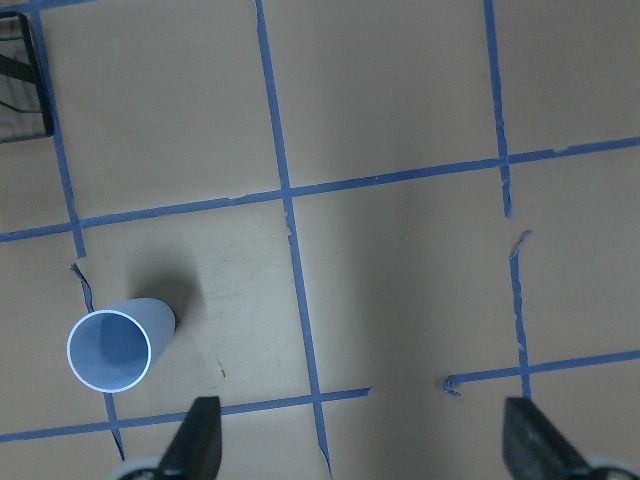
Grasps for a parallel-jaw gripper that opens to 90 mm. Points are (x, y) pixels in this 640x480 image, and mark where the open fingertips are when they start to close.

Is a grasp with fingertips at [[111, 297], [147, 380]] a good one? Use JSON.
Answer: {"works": true}

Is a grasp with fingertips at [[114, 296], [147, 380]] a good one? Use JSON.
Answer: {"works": true}

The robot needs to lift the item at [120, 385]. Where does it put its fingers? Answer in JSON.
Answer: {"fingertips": [[94, 305], [150, 377]]}

